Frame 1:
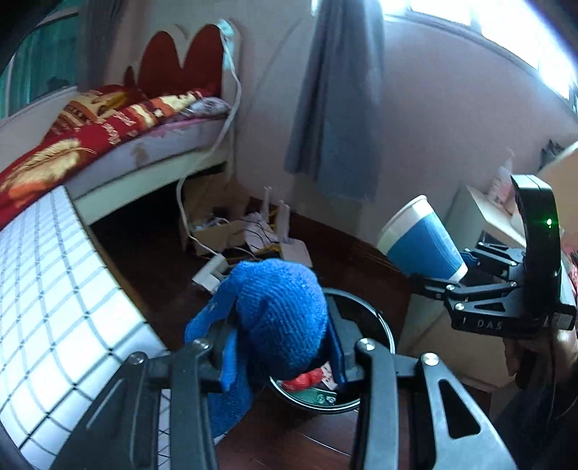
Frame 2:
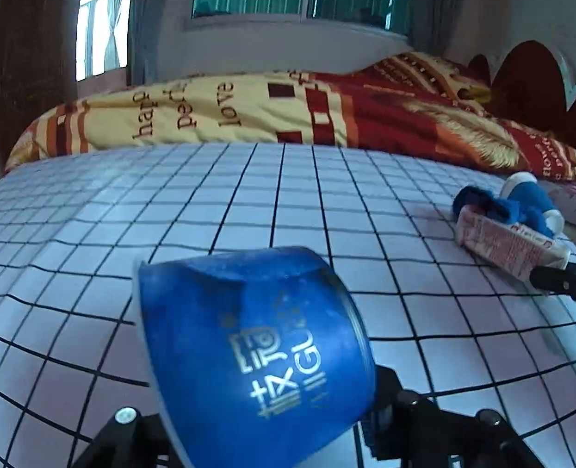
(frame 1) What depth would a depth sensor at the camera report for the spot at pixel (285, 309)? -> ~8.4 centimeters
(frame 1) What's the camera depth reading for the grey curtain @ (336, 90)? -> ~46.7 centimeters
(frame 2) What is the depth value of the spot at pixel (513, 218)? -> ~20.3 centimeters
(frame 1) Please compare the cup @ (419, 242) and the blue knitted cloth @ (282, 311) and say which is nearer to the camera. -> the blue knitted cloth
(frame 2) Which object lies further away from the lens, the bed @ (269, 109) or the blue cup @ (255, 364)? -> the bed
